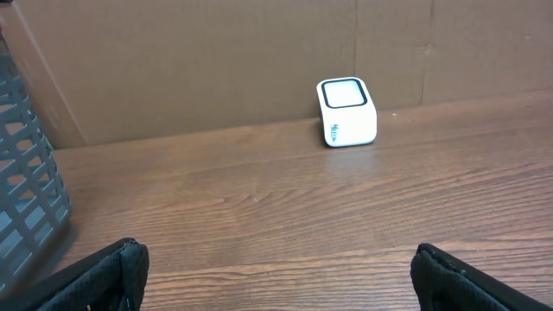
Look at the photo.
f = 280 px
[INFO] fingertips to the basket at 35,201 (centimeters): 32
